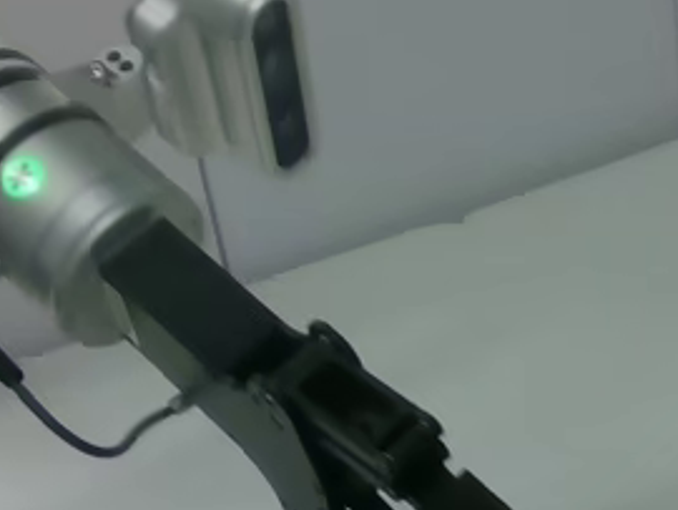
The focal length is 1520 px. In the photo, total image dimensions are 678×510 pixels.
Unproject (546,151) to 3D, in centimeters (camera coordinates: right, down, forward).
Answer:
(14.8, -7.4, 108.3)

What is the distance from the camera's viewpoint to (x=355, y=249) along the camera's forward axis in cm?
102.4

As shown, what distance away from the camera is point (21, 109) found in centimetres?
47.9

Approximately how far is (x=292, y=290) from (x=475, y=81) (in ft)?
0.688

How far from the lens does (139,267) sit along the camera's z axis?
0.458 metres

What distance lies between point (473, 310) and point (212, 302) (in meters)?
0.407

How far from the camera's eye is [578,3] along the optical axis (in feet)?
3.510

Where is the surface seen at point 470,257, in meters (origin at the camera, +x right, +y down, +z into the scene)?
(0.082, 0.001, 0.939)

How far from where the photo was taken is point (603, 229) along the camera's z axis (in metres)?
0.940

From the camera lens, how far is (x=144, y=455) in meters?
0.738

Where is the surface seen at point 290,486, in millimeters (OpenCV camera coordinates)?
(-15, 70, 461)

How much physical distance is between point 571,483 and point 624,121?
55.0 centimetres

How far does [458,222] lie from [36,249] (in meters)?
0.585

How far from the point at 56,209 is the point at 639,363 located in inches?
13.69

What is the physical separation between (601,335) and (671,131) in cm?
40.9

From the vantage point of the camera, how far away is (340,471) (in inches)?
17.65

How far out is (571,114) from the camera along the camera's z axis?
3.567ft

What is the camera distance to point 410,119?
3.372 ft
